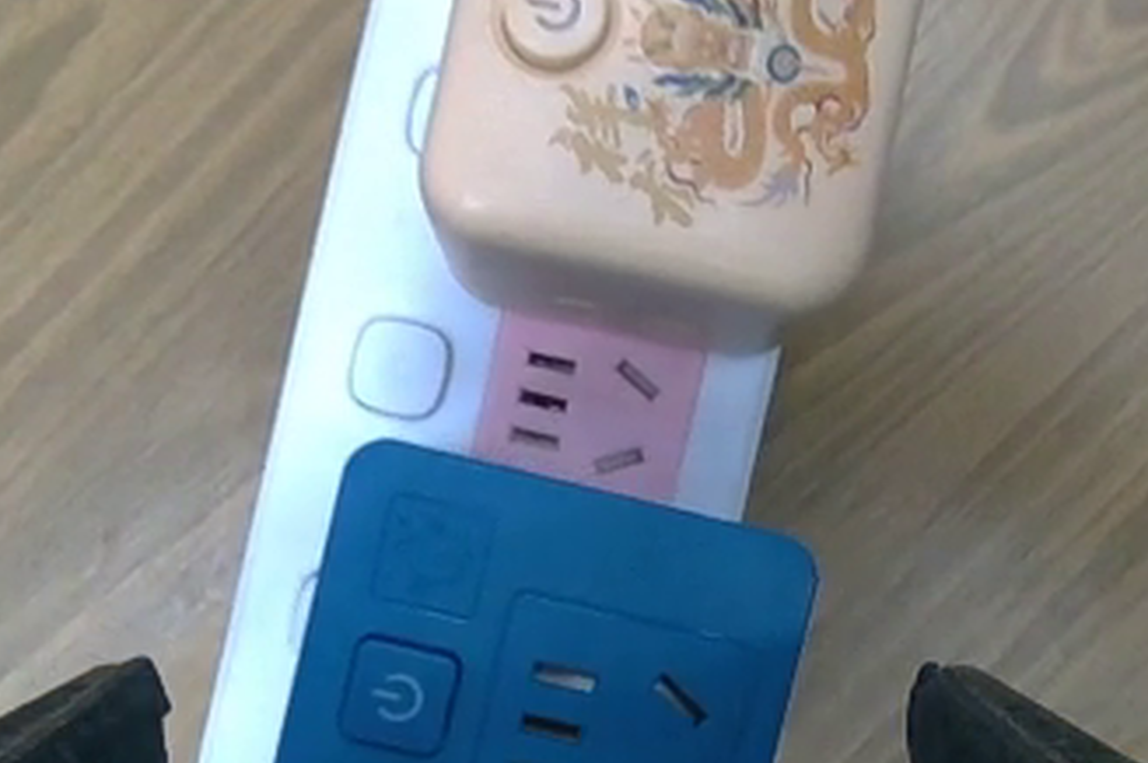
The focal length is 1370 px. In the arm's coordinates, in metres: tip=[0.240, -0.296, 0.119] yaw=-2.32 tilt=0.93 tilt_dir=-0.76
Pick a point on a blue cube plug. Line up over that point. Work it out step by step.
Blue cube plug: at (547, 670)
Where the gripper would land: (540, 682)
Offset right in the image ≈ 0.000 m
Offset up in the image ≈ 0.001 m
Image right, in the arm's axes = (cos(yaw), sin(yaw)) = (cos(-2.32), sin(-2.32)) = (-0.681, -0.732)
Image up, in the arm's axes = (-sin(yaw), cos(yaw)) = (0.732, -0.681)
Move = offset right * image right + offset up * image up = 0.000 * (-0.681, -0.732) + 0.001 * (0.732, -0.681) = (0.001, -0.001) m
New position = tip + move = (0.240, -0.296) + (0.001, -0.001) = (0.241, -0.297) m
Distance to move = sqrt(0.001^2 + (-0.001)^2) = 0.001 m
Lined up before moving (within 0.02 m)? 0.001 < 0.02, so yes
